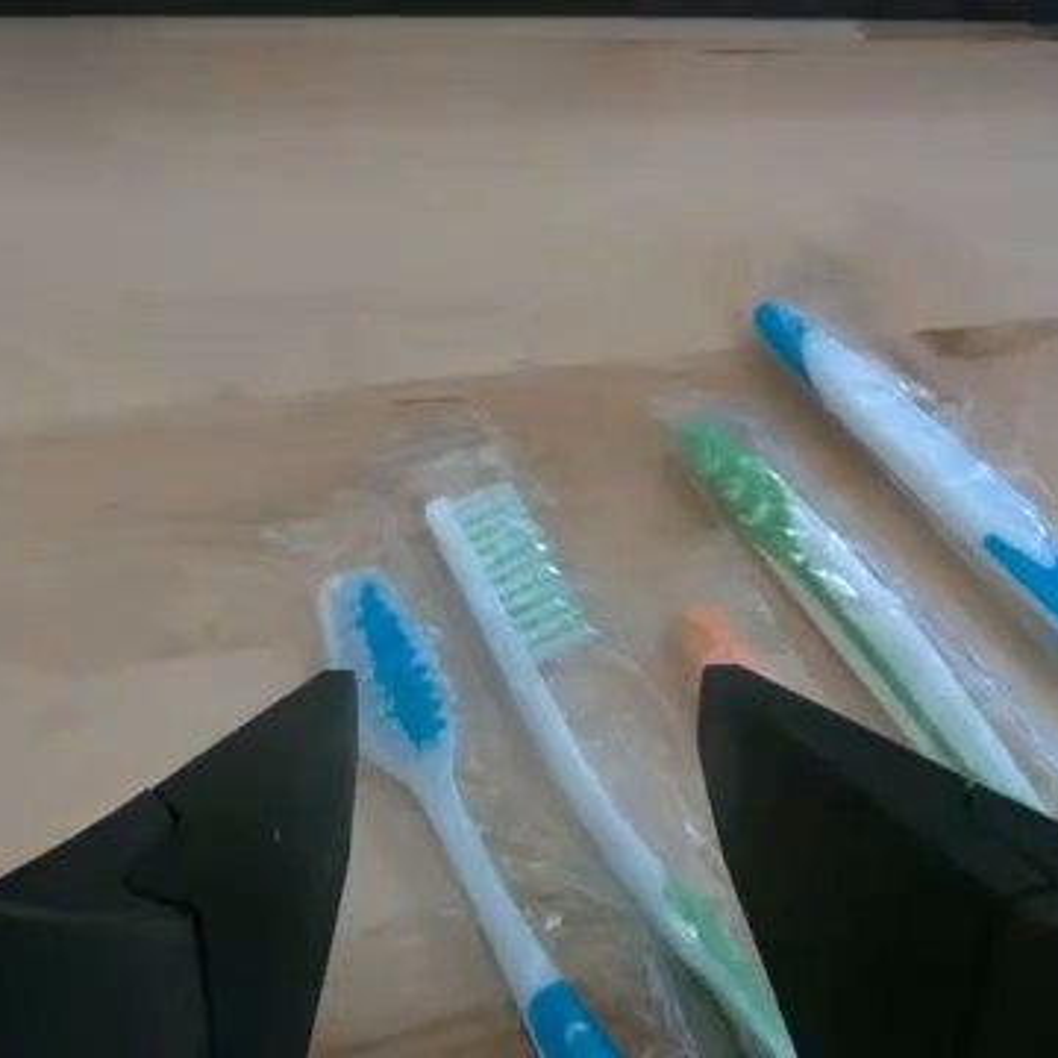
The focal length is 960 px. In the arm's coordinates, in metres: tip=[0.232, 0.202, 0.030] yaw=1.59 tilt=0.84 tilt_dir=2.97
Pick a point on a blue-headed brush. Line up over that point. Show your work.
Blue-headed brush: at (395, 674)
Spot straight below the gripper: (461, 785)
Offset right in the picture ≈ -0.012 m
Offset up in the picture ≈ 0.016 m
Picture right, in the arm's axes = (cos(yaw), sin(yaw)) = (cos(1.59), sin(1.59)) = (-0.019, 1.000)
Picture up, in the arm's axes = (-sin(yaw), cos(yaw)) = (-1.000, -0.019)
Move = offset right · picture right + offset up · picture up = -0.012 · (-0.019, 1.000) + 0.016 · (-1.000, -0.019) = (-0.016, -0.012) m
New position = tip + move = (0.232, 0.202) + (-0.016, -0.012) = (0.216, 0.190) m
Length of the move = √((-0.016)² + (-0.012)²) = 0.02000 m
Lined up to begin with (within 0.02 m)? 0.02000 ≥ 0.02, so no
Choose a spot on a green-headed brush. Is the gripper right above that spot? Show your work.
Green-headed brush: at (506, 574)
Spot straight below the gripper: (461, 785)
Offset right in the picture ≈ 0.007 m
Offset up in the picture ≈ 0.036 m
Picture right, in the arm's axes = (cos(yaw), sin(yaw)) = (cos(1.59), sin(1.59)) = (-0.019, 1.000)
Picture up, in the arm's axes = (-sin(yaw), cos(yaw)) = (-1.000, -0.019)
Move = offset right · picture right + offset up · picture up = 0.007 · (-0.019, 1.000) + 0.036 · (-1.000, -0.019) = (-0.036, 0.006) m
New position = tip + move = (0.232, 0.202) + (-0.036, 0.006) = (0.196, 0.208) m
Length of the move = √((-0.036)² + 0.006²) = 0.036 m
Lined up (within 0.02 m)? 0.036 ≥ 0.02, so no
